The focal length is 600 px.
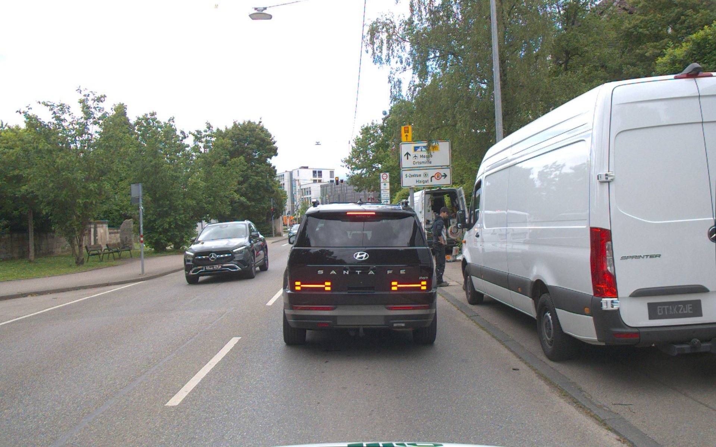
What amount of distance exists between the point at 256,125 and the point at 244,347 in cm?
5657

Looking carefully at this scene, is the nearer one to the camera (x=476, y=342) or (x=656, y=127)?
(x=656, y=127)

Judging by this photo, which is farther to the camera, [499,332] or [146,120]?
[146,120]

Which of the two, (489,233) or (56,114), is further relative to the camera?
(56,114)

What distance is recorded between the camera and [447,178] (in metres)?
23.9

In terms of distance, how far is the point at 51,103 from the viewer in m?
21.9

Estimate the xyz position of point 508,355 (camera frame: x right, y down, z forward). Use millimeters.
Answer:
(1667, 1489, 6954)

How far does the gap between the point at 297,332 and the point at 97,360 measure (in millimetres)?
2286

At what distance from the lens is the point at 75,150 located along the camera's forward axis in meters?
23.9

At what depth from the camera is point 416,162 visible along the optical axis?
24.1 meters

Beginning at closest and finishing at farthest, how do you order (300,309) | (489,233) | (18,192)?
(300,309), (489,233), (18,192)

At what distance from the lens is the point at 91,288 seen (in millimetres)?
17128

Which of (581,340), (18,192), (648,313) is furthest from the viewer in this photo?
(18,192)

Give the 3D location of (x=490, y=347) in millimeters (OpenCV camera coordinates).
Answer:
(1534, 1478, 7302)

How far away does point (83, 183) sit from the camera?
22274 millimetres

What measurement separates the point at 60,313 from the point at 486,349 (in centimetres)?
869

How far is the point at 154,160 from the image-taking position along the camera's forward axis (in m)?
32.1

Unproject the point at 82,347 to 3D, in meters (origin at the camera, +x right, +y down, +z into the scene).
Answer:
(-3.62, 1.57, 7.76)

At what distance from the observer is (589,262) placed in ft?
17.8

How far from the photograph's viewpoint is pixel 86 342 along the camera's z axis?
8186 mm

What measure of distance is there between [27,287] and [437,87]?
49.7 feet

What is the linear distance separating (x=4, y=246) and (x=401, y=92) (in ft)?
65.5

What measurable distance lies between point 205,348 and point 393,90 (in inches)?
747
